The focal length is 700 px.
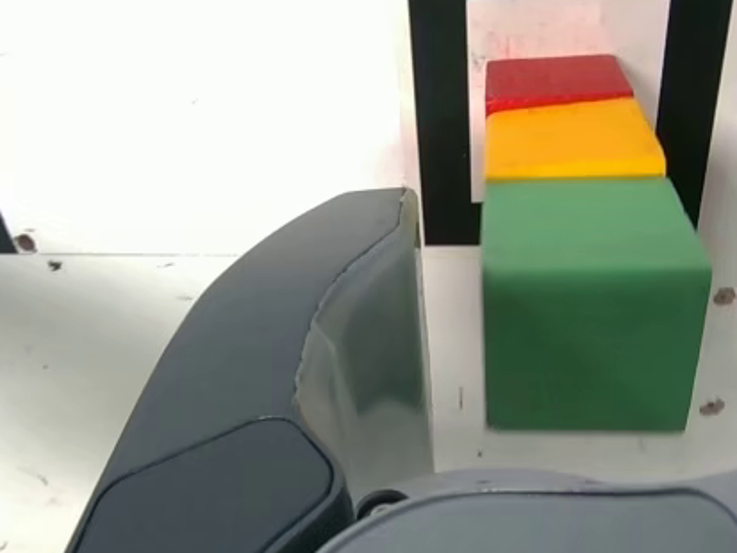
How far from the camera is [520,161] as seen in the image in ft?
0.52

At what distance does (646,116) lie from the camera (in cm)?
22.1

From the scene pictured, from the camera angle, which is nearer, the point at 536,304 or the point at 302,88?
the point at 536,304

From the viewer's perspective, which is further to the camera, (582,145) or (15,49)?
(15,49)

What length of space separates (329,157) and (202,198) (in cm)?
5.3

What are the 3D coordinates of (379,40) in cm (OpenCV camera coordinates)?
(0.4, -7.6, 22.3)

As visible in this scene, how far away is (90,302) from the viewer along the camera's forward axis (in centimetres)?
30.4

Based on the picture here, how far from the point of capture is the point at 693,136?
0.730ft

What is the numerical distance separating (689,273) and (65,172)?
0.766 feet

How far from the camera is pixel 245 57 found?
234 mm

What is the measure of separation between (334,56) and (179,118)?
0.204 ft

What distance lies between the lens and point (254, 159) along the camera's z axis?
0.25 metres

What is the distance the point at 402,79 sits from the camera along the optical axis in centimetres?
22.9

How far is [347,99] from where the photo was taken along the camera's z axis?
23.6 cm

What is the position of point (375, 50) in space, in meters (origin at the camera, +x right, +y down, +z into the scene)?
(0.003, -0.074, 0.225)

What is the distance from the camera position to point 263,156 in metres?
0.25

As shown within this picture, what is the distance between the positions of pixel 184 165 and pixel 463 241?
10.7cm

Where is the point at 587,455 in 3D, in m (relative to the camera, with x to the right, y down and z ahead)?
(0.097, 0.079, 0.305)

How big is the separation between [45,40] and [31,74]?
0.049ft

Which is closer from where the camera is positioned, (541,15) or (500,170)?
(500,170)

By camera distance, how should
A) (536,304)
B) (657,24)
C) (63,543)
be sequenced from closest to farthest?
1. (536,304)
2. (657,24)
3. (63,543)

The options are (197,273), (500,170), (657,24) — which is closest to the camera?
(500,170)

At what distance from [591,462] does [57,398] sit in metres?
0.25
